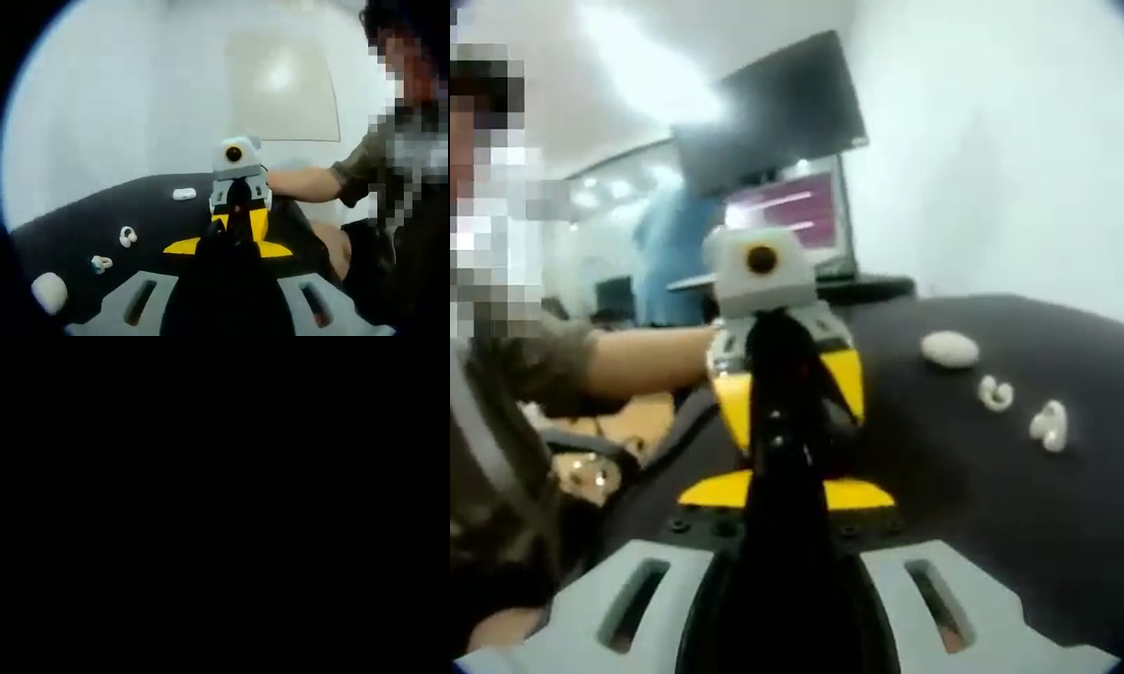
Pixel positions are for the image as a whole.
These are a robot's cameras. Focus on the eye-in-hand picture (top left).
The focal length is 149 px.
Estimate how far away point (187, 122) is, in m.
0.71
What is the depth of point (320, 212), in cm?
67.8
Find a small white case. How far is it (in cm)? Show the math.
Pixel: (184, 194)
Endpoints: (172, 195), (196, 192)
Size in the image = sqrt((196 - 172)^2 + (195 - 192)^2) = 24 px
Actual size: about 5.9 cm
Depth = focal length * actual size / size in the image = 149 * 5.9 / 24 = 36.6 cm
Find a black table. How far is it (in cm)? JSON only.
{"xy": [154, 210], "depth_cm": 27.9}
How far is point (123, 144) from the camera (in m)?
0.59
